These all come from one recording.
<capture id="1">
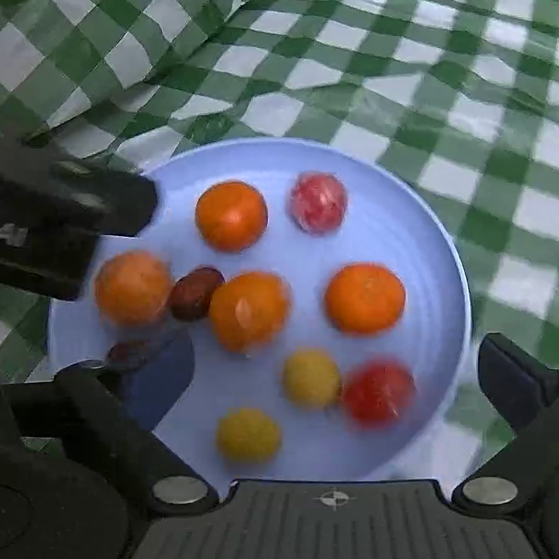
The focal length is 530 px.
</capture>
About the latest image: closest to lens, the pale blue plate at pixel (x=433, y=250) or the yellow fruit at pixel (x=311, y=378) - The yellow fruit.
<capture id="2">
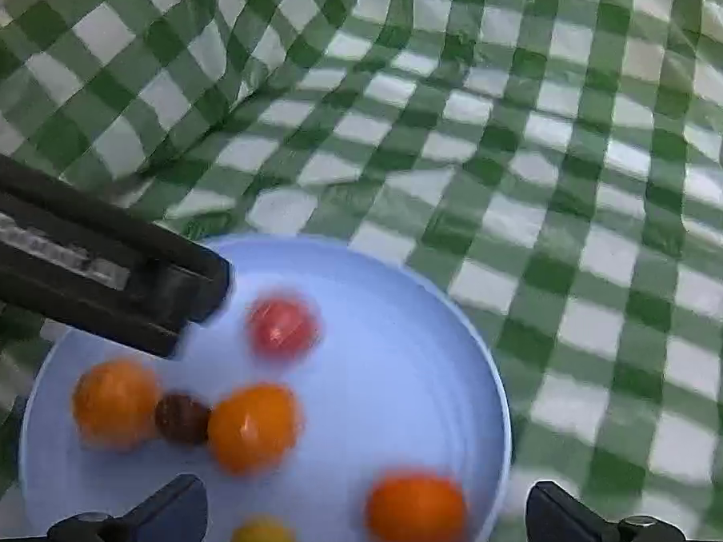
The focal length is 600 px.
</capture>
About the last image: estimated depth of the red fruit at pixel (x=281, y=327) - 26 centimetres.
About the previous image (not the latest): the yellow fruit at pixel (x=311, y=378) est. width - 3 centimetres.
